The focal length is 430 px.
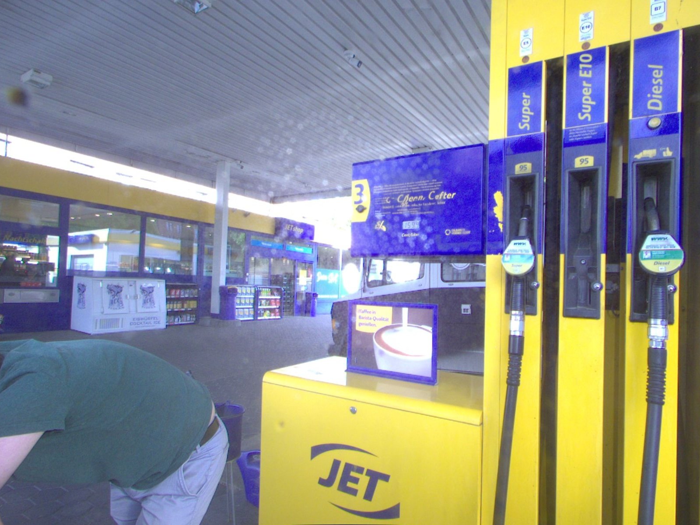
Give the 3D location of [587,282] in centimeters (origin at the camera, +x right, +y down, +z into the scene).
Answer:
(69, 6, 124)

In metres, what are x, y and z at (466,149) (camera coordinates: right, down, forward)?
(0.35, -0.32, 1.26)

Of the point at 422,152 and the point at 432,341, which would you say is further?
the point at 432,341

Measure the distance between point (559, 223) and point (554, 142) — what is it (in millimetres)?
238

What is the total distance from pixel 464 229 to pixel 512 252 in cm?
15

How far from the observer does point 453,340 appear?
17.8 ft

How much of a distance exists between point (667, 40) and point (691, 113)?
0.25 m

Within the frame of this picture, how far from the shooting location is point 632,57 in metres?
1.04

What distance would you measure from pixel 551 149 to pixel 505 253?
0.91ft

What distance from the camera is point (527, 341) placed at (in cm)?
495

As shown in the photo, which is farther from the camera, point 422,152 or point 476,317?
point 476,317

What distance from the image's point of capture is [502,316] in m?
5.08

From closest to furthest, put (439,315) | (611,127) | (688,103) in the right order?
(688,103) < (611,127) < (439,315)

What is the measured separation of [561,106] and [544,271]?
0.50 metres

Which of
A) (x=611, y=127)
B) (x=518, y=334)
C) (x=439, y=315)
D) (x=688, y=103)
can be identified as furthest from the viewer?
(x=439, y=315)

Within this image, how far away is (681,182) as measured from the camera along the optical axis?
1119 millimetres

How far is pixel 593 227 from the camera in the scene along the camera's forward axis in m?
1.08

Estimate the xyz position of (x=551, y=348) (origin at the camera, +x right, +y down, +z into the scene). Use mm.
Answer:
(2291, 924, 4790)

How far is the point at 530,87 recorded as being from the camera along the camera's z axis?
1.16m

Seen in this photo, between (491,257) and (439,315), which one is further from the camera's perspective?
(439,315)

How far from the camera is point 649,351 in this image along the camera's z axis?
4220mm

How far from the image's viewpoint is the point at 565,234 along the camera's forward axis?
1.32m

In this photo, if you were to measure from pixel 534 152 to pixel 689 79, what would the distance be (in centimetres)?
40
